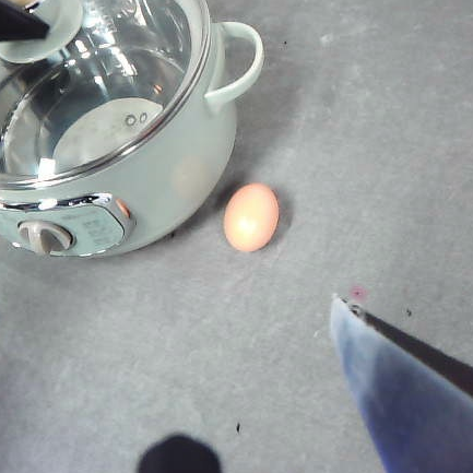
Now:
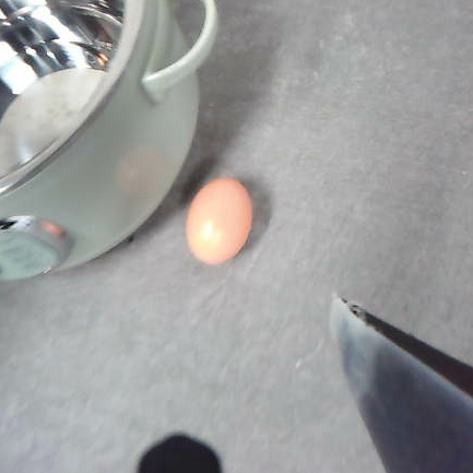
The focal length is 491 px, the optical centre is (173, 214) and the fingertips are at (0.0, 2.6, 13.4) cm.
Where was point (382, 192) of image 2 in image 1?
[384, 201]
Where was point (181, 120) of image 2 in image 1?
[226, 134]
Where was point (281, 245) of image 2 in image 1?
[301, 240]
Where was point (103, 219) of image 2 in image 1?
[160, 208]
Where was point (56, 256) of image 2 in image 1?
[122, 234]
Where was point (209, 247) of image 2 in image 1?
[243, 238]
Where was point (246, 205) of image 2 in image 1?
[274, 207]
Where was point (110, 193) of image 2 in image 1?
[166, 189]
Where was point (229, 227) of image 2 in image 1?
[260, 223]
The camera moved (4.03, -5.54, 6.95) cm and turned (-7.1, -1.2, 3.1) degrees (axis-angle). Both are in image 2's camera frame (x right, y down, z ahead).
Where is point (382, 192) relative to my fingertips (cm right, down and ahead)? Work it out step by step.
Match in image 1: (384, 201)
Lens distortion: small
Without the rotation = (384, 201) rotated by (7.1, 1.2, -3.1) degrees = (396, 127)
Shift in y = 127 - 192 = -65 px
Pixels from centre = 127 - 214 = -87 px
Depth = (focal length * move down - pixels from centre * move ahead) / shift = (491 * (-5.54) - (-87) * 6.95) / (-65) = (-2720.14 - (-604.65)) / (-65) = -2115.49 / (-65) = 32.5 cm
Right of the camera = (x - centre x) * depth / focal length = (382 - 173) * 32.5 / 491 = 13.8 cm
Down from the camera = (y - centre y) * depth / focal length = (192 - 214) * 32.5 / 491 = -1.5 cm
Offset = (right, down, depth) - fingertips = (13.8, -1.5, 32.5) - (0.0, 2.6, 13.4) = (13.8, -4.1, 19.1) cm
Between the fingers? no
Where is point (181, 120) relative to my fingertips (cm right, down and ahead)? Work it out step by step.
Match in image 1: (226, 134)
Lens distortion: small
Without the rotation = (226, 134) rotated by (7.1, 1.2, -3.1) degrees = (232, 67)
Shift in y = 67 - 120 = -53 px
Pixels from centre = 67 - 214 = -147 px
Depth = (focal length * move down - pixels from centre * move ahead) / shift = (491 * (-5.54) - (-147) * 6.95) / (-53) = (-2720.14 - (-1021.65)) / (-53) = -1698.49 / (-53) = 32.0 cm
Right of the camera = (x - centre x) * depth / focal length = (181 - 173) * 32.0 / 491 = 0.5 cm
Down from the camera = (y - centre y) * depth / focal length = (120 - 214) * 32.0 / 491 = -6.1 cm
Offset = (right, down, depth) - fingertips = (0.5, -6.1, 32.0) - (0.0, 2.6, 13.4) = (0.5, -8.7, 18.6) cm
Between the fingers? no
